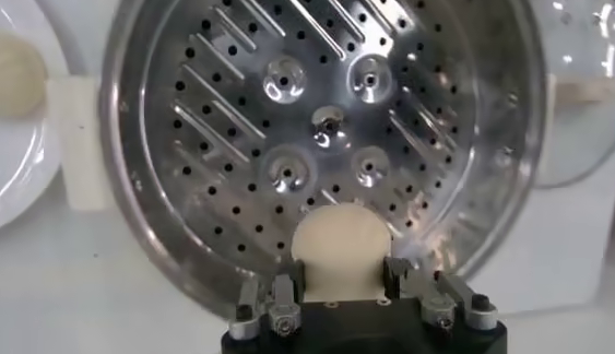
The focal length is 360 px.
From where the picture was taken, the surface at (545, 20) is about 18.1 in away.
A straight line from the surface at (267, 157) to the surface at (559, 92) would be 15.5 in long.
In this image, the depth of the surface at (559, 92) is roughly 17.4 in.
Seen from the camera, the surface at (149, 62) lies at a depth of 9.9 in.
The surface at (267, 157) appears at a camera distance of 11.7 in.
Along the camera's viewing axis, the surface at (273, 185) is 11.9 in out.
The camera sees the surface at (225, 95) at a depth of 11.0 in.
